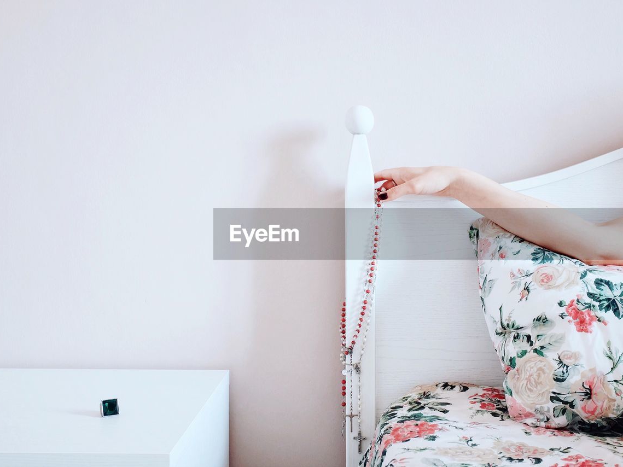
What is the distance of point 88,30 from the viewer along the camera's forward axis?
1.20 metres

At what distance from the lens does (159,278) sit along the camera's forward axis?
3.92 feet

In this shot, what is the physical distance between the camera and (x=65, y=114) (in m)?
1.21

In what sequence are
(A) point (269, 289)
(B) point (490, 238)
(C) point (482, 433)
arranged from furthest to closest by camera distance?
(A) point (269, 289)
(B) point (490, 238)
(C) point (482, 433)

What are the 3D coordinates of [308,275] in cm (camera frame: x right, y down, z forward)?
(-1, 11, 118)

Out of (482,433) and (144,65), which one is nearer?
(482,433)

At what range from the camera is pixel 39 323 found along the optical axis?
1.22 metres

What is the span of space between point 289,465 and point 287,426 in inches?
4.2

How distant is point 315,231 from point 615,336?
0.69m

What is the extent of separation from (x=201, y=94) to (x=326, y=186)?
416 mm

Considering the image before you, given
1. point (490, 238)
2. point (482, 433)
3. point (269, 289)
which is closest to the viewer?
point (482, 433)

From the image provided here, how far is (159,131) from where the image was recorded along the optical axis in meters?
1.19

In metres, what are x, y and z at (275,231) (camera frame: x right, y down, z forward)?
(-0.10, -0.01, 1.19)

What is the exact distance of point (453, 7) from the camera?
114 cm

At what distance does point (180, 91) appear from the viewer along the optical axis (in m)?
1.19

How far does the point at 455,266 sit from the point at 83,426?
0.88 m

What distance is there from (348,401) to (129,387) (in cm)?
52

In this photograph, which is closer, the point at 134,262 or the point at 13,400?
the point at 13,400

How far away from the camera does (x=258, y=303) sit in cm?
118

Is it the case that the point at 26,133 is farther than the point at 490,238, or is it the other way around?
the point at 26,133

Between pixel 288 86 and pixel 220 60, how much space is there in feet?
0.64

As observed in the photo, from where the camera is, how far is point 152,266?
1.20 metres

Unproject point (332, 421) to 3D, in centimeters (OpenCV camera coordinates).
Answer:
(6, 50, 117)
